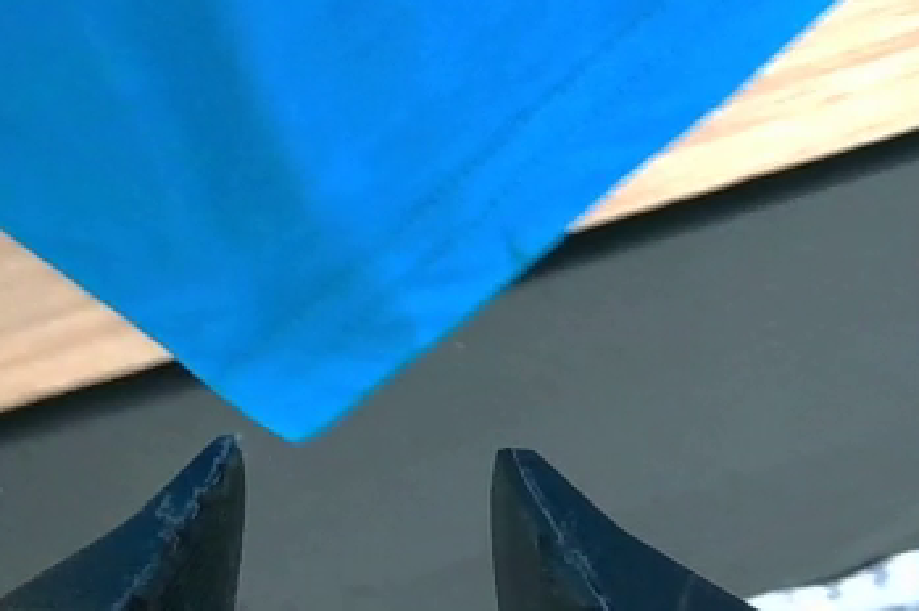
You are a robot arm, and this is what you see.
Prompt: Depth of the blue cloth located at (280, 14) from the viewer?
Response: 5.4 inches or so.

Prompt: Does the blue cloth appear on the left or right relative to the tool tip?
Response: For the blue cloth, it's left.

